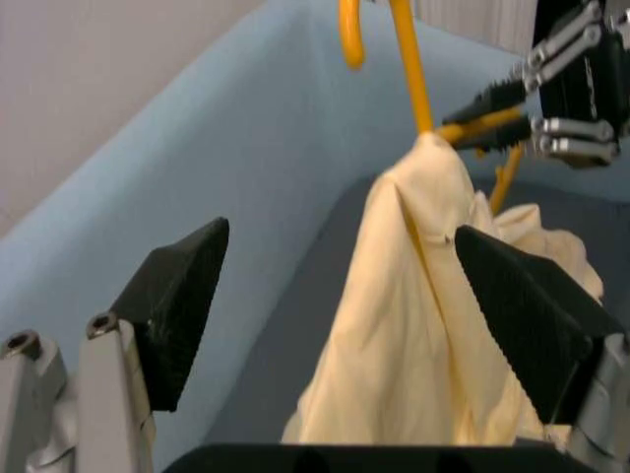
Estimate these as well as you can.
please estimate depth for point <234, 381>
[millimeters]
648

Estimate depth: point <286, 399>. [millimeters]
591

how far away is point <286, 399> from point <283, 212>
[millimeters]
284

